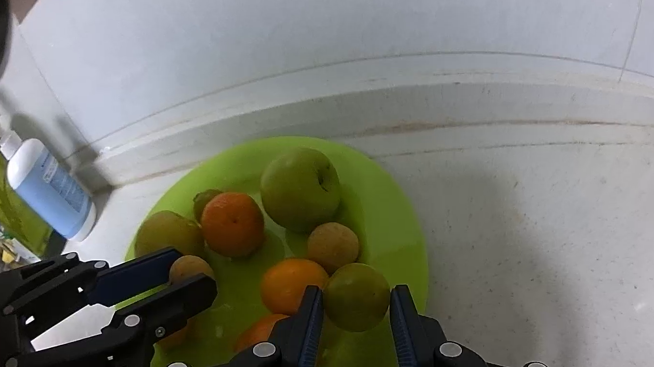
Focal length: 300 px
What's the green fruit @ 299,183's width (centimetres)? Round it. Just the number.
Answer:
5
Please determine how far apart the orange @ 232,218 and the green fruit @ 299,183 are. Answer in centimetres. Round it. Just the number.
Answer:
5
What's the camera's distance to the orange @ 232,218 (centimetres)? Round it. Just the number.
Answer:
16
